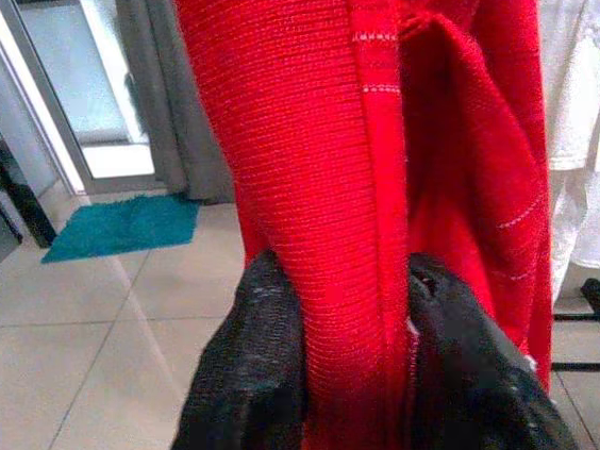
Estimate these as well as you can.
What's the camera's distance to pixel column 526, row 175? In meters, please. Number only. 0.089
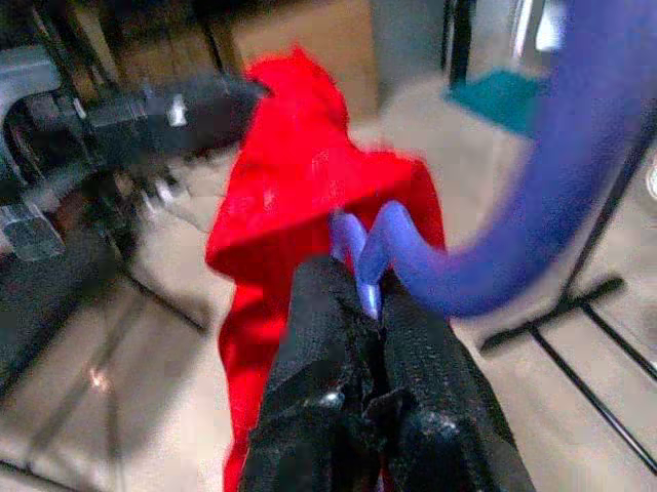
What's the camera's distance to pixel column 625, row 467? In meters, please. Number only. 0.692
